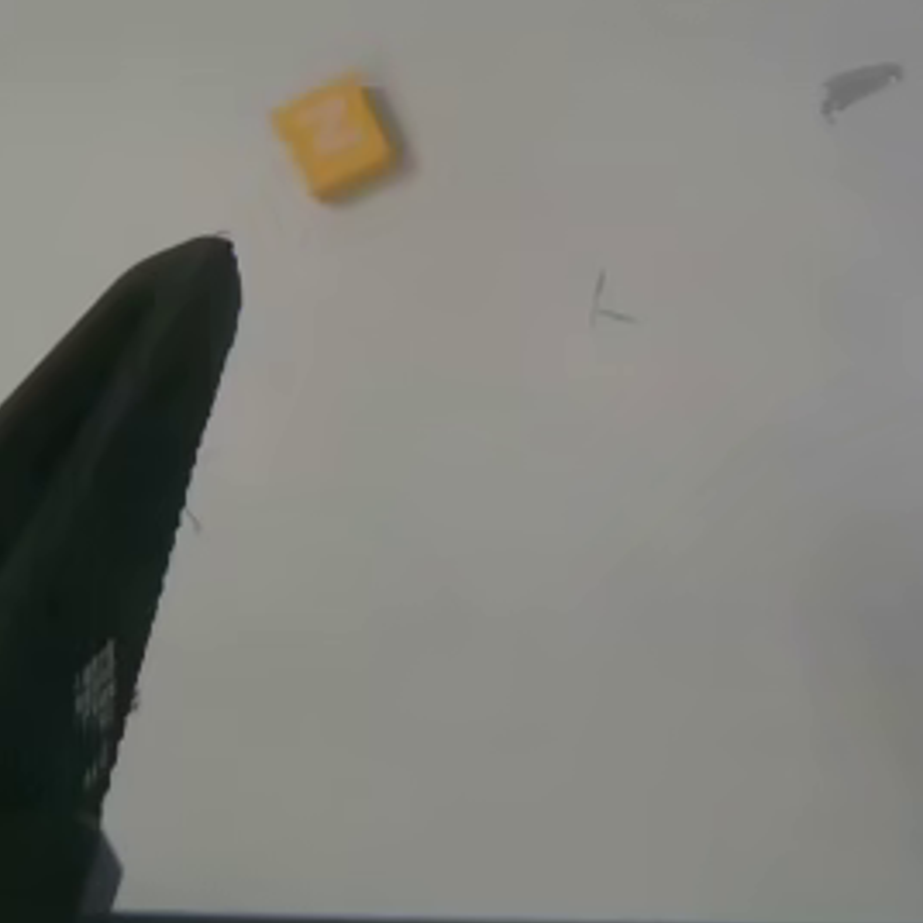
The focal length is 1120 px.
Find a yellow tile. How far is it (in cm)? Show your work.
Location: (335, 136)
Endpoints: (312, 95), (359, 183)
Apparent size = sqrt((359 - 312)^2 + (183 - 95)^2) = 100 px
Actual size ≈ 3.2 cm
Depth = focal length * actual size / apparent size = 1120 * 3.2 / 100 = 35.8 cm
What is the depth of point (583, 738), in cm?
33.6
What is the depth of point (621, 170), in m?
0.355
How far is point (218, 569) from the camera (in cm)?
34.7
